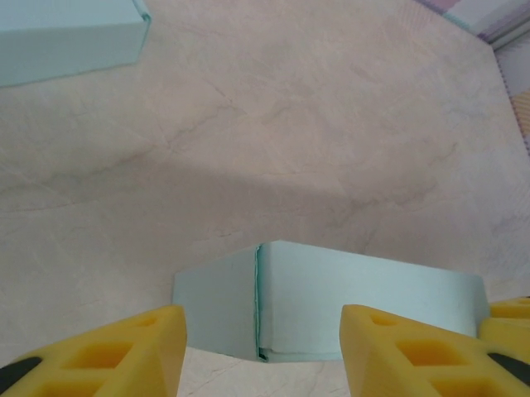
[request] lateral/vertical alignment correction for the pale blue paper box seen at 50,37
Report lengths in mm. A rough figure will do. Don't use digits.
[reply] Left one hundred ten millimetres / up seventy-five millimetres.
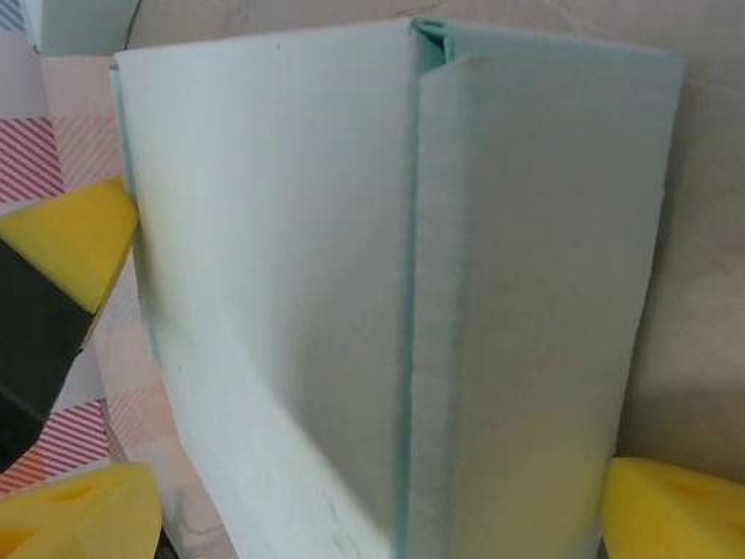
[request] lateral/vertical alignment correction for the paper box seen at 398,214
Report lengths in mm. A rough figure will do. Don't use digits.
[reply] Right two millimetres / up fifty millimetres.
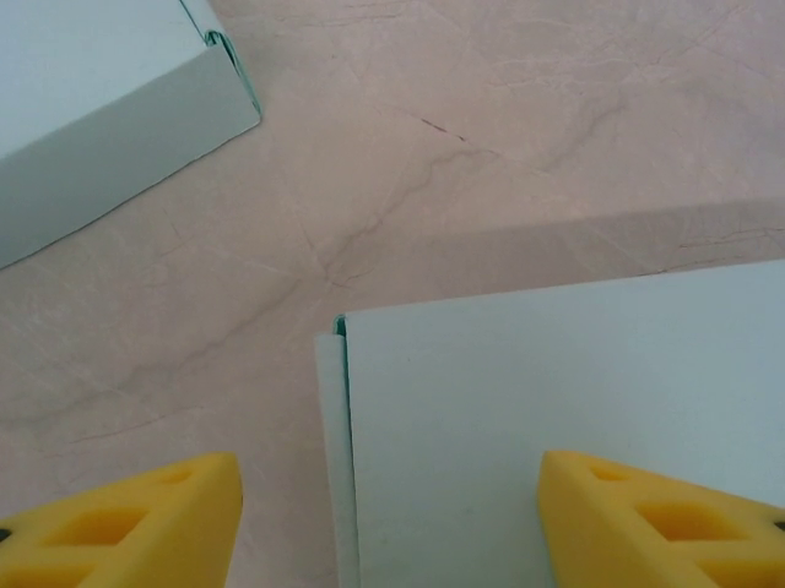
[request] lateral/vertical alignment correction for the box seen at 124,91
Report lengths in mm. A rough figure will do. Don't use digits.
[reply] Left seventy-six millimetres / up sixty-five millimetres.
